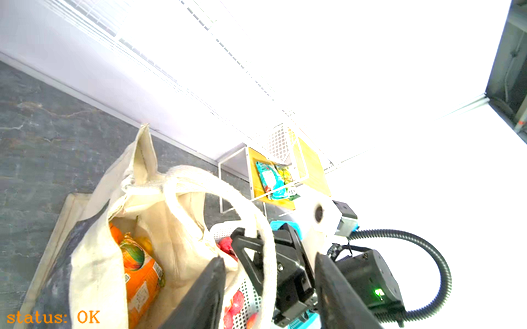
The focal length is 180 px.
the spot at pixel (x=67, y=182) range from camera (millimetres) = 391
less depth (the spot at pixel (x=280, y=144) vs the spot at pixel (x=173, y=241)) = spot at pixel (x=173, y=241)
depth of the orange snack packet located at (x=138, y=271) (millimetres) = 339
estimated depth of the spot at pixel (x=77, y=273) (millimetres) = 190
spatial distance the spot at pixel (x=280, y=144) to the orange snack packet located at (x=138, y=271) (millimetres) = 459
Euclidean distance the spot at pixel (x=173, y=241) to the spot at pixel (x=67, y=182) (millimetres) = 251
